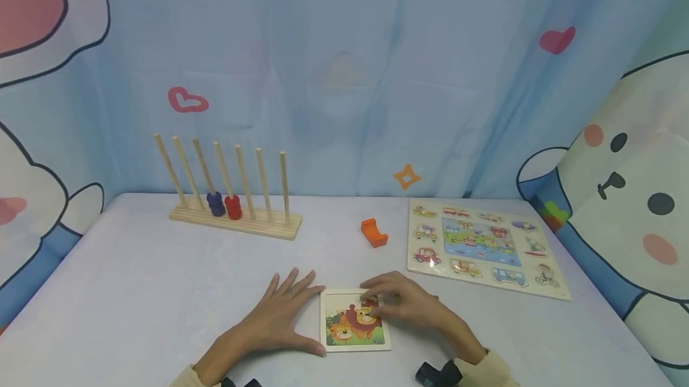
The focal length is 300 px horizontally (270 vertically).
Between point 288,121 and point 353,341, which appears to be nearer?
point 353,341

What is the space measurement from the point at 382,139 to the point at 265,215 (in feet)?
1.030

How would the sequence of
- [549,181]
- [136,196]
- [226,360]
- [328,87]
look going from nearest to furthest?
[226,360] < [328,87] < [136,196] < [549,181]

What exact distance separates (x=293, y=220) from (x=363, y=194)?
198mm

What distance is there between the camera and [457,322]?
0.451 meters

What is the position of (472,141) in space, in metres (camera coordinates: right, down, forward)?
(0.275, -0.125, 0.650)

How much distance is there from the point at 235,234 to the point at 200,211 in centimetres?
10.9

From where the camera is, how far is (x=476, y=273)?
23.38 inches

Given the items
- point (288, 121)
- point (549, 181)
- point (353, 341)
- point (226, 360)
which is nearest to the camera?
point (226, 360)

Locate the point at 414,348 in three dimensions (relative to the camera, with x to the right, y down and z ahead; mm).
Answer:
(109, 269, 488)

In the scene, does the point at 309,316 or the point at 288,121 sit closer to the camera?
the point at 309,316

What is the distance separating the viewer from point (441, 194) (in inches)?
30.57

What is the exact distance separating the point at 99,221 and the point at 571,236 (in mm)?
988

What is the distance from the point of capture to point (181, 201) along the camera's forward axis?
662 mm

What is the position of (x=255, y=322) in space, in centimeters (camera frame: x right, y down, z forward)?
(-13.1, 21.0, 45.5)

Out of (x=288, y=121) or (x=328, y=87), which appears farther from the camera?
(x=288, y=121)

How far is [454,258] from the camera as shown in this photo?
0.622m

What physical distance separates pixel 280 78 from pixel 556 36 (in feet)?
1.646

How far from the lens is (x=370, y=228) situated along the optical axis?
2.142 ft

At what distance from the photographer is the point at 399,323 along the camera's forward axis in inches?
19.57

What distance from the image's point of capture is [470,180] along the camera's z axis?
754 mm

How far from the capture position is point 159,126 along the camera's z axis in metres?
0.633

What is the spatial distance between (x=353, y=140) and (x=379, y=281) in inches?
12.32
